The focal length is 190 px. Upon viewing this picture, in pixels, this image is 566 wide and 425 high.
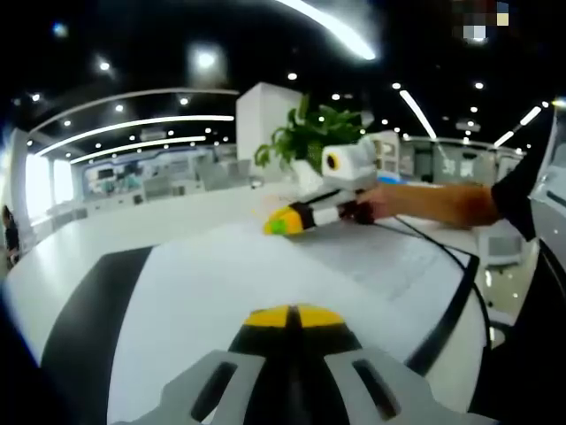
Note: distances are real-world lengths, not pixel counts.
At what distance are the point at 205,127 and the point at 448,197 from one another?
5.40 metres

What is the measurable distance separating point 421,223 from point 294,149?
42.8 cm

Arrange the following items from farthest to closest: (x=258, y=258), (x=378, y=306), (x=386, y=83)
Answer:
1. (x=386, y=83)
2. (x=258, y=258)
3. (x=378, y=306)

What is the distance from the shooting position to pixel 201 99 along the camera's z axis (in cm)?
311.0

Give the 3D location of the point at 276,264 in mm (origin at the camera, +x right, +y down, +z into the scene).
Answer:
(-17, 59, 210)

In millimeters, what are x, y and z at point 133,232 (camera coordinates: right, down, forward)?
(-377, 44, 321)

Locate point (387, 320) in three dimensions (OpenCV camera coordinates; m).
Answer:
(0.075, 0.082, 0.111)

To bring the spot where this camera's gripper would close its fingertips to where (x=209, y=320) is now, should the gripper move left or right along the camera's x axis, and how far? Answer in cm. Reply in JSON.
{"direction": "left", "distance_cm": 6.3}

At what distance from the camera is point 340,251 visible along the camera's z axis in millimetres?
236

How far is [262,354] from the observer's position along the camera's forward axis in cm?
6.2

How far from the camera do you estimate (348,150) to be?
248 mm

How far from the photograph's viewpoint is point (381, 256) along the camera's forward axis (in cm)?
21.2

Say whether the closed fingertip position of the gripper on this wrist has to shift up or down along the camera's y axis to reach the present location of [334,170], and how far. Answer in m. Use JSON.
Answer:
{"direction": "up", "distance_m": 0.119}

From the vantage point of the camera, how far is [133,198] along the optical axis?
70.65 inches

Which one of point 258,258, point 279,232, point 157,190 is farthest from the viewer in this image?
point 157,190

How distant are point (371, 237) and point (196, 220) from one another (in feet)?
1.25

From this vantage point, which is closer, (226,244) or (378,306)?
(378,306)

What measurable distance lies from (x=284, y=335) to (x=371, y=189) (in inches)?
10.22

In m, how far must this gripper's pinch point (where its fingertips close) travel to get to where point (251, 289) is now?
0.06

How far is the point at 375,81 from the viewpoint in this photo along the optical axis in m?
2.53

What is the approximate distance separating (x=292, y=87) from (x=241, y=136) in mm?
1403

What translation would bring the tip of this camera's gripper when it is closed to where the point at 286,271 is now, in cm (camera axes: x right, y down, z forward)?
(-0.3, 1.2, 7.0)

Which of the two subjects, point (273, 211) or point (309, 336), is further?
point (273, 211)

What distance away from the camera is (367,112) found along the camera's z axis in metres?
1.48

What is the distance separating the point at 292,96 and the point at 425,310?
3.69 m

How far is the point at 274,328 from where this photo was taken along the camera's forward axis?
84 millimetres

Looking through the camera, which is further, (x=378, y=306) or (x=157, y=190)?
(x=157, y=190)
